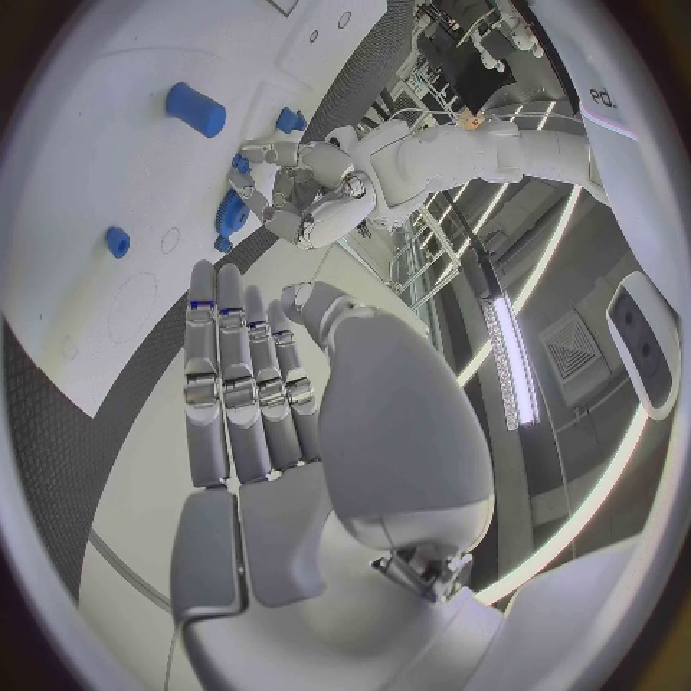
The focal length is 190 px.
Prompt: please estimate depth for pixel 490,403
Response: 1630 millimeters

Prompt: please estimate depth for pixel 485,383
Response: 1715 millimeters

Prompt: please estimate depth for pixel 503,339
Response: 513 millimeters

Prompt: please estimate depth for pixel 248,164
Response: 174 millimeters

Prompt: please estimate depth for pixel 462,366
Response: 2000 millimeters

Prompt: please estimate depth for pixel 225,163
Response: 152 millimeters

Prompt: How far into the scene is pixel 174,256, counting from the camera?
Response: 163 millimeters

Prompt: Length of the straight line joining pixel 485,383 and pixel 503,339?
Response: 1626 millimeters

